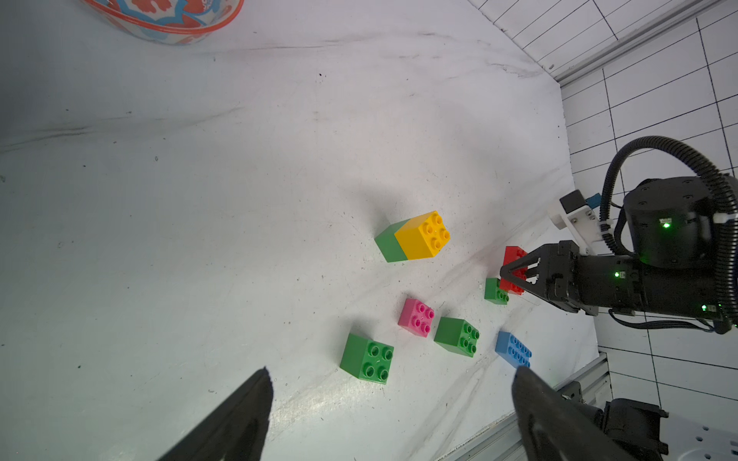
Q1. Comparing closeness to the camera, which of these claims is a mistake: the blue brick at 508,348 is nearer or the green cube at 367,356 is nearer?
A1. the blue brick is nearer

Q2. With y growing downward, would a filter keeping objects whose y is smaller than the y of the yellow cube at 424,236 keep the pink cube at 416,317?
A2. no

